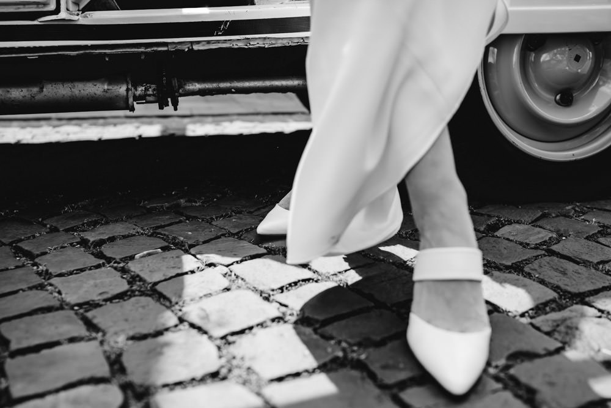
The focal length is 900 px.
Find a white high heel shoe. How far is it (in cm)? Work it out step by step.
Pixel: (446, 344)
Edges: (445, 248), (453, 393)
Size in the image = √((453 − 445)² + (393 − 248)²) = 145 px
Actual size ≈ 14.2 cm
Depth = focal length × actual size ÷ size in the image = 900 × 14.2 ÷ 145 = 88.1 cm
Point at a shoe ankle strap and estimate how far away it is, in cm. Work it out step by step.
Pixel: (448, 264)
Edges: (414, 266), (481, 263)
Size in the image = √((481 − 414)² + (266 − 263)²) = 67 px
Actual size ≈ 6.9 cm
Depth = focal length × actual size ÷ size in the image = 900 × 6.9 ÷ 67 = 92.7 cm
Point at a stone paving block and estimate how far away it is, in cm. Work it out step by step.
Pixel: (282, 351)
Edges: (230, 351), (341, 351)
Size in the image = 341 − 230 = 111 px
Actual size ≈ 11.5 cm
Depth = focal length × actual size ÷ size in the image = 900 × 11.5 ÷ 111 = 93.2 cm
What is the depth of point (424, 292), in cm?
92.1
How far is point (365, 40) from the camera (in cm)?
89.2
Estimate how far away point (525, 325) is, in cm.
97.4
